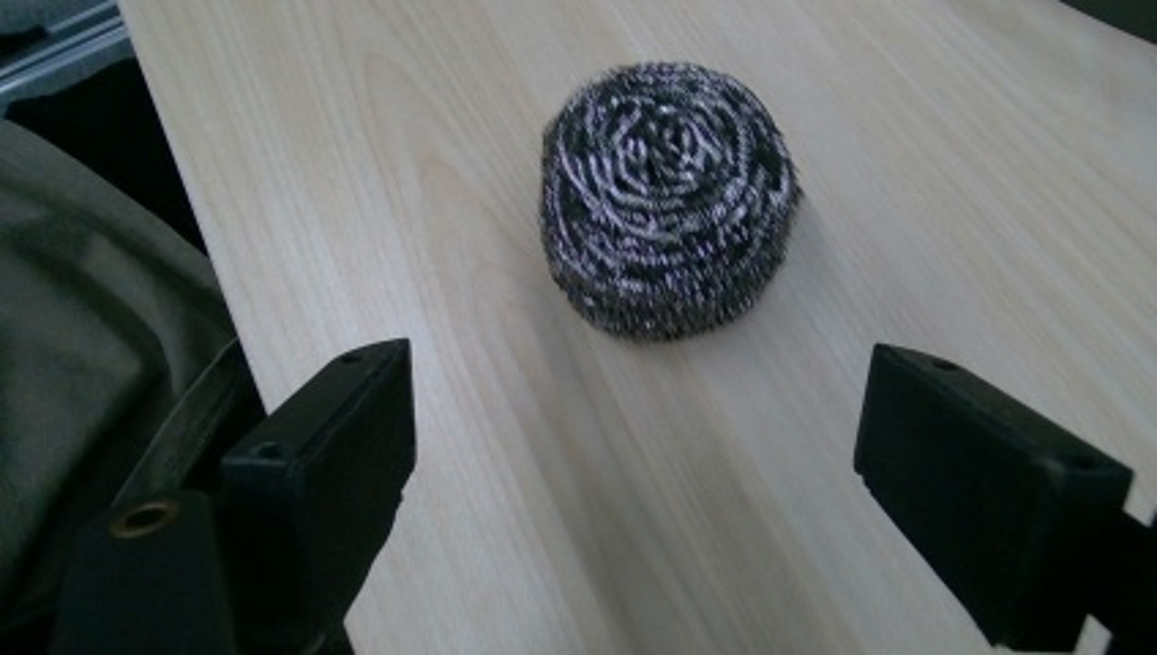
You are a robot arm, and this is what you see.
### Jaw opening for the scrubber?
~5.5 centimetres

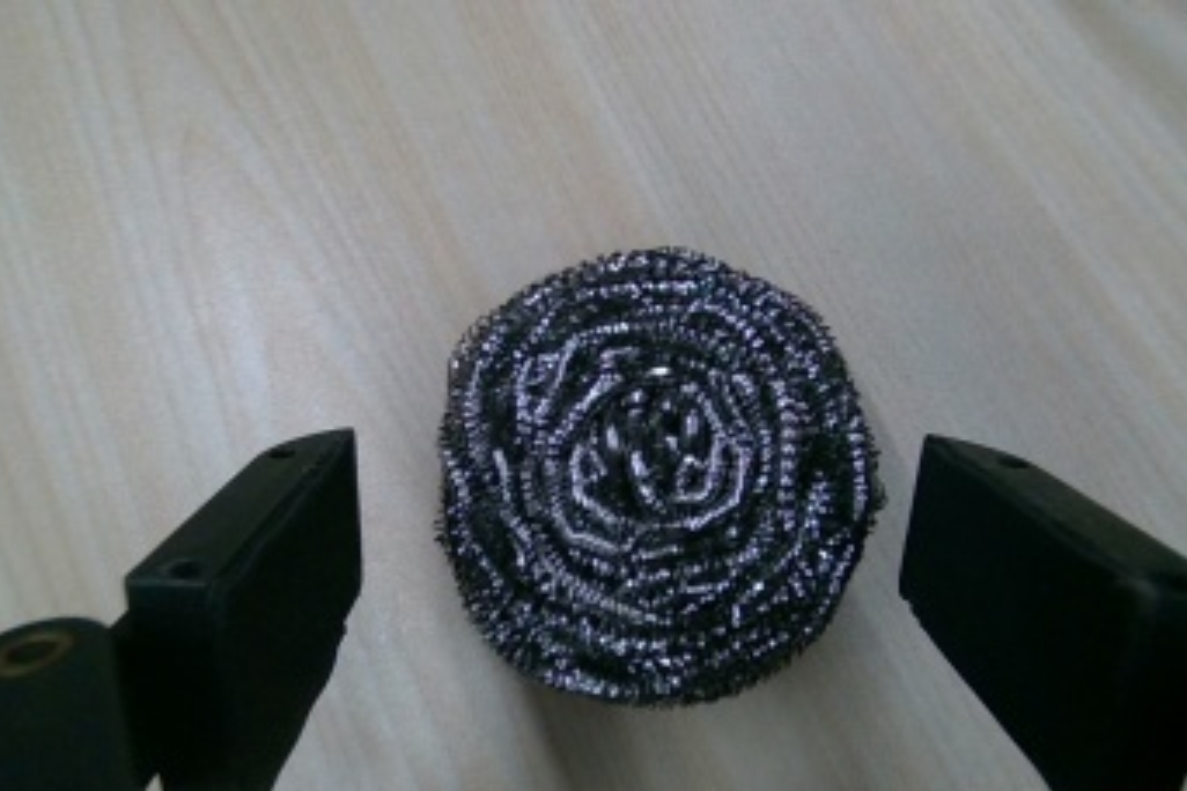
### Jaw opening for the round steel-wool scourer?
~5.5 centimetres

